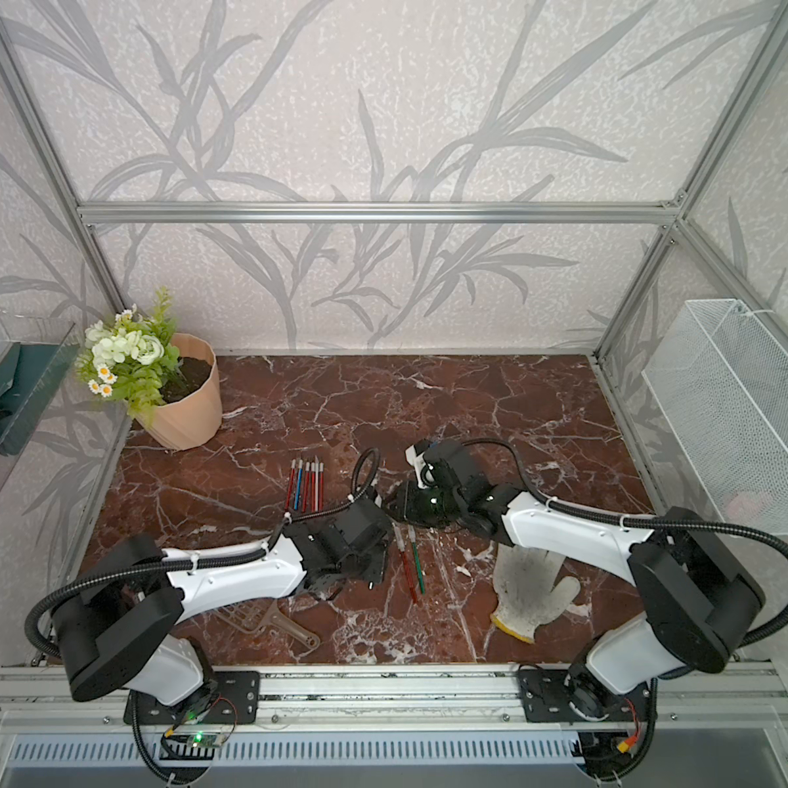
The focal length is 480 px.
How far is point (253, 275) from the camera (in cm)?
110.1
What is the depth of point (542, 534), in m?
0.59
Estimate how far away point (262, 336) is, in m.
1.24
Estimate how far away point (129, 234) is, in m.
1.01
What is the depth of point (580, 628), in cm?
82.3
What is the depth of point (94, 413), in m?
1.07
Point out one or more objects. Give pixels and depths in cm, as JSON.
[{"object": "aluminium base rail", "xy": [8, 700], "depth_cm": 76.3}, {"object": "green garden trowel", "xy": [25, 376], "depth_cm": 75.4}, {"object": "artificial white flower plant", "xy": [129, 352], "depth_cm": 80.3}, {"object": "terracotta flower pot", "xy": [191, 413], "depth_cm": 91.5}]
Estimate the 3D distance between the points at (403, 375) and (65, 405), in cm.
73.5
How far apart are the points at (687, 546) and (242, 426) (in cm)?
84.4
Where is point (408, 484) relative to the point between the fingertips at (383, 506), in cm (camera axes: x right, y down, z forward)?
3.5, -5.7, -8.9
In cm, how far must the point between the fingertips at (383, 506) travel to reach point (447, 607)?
20.3
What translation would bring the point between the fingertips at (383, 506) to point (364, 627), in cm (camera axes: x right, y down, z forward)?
-3.7, 19.4, -5.3
